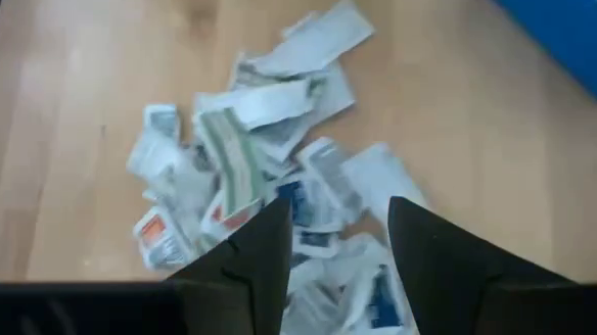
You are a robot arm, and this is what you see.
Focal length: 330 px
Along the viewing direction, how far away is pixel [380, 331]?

20.6 cm.

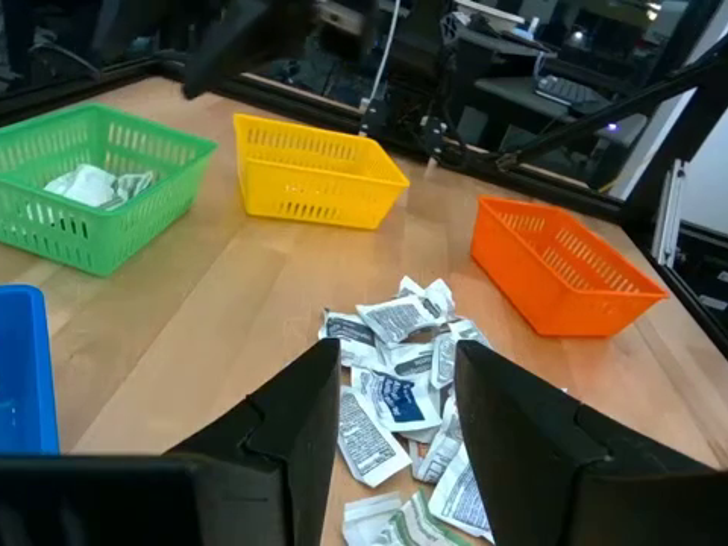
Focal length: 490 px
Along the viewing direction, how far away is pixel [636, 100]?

67.5 cm.

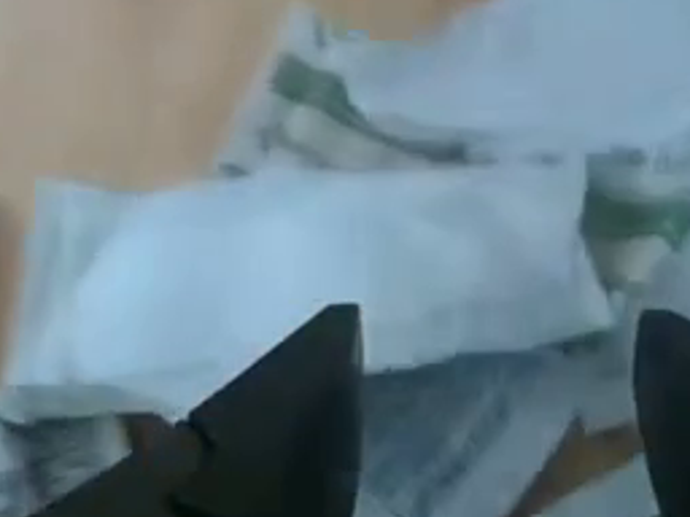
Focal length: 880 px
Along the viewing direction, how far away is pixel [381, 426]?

12.4 cm.

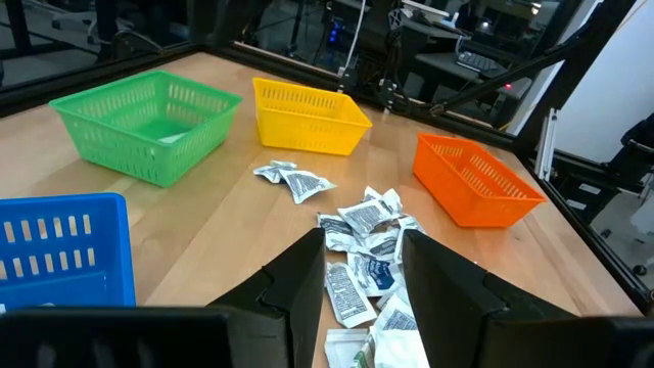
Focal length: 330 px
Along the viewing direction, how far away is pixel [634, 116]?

101.3 cm.

